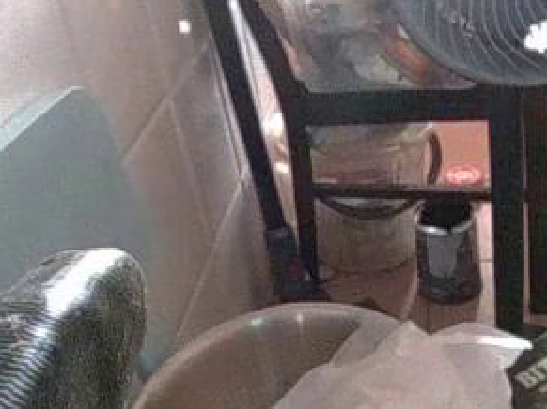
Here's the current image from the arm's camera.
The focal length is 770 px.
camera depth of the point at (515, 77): 61.0 centimeters
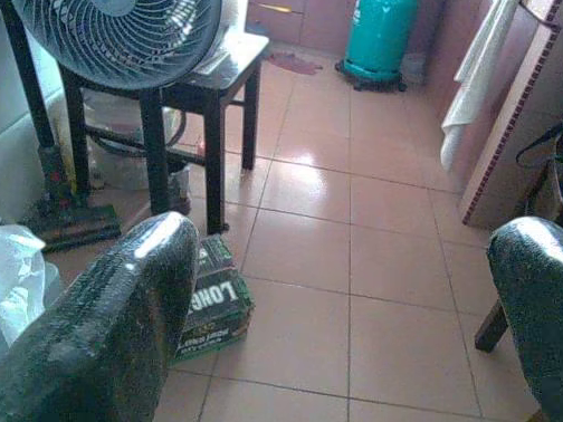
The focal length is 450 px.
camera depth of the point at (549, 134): 88.4 centimeters
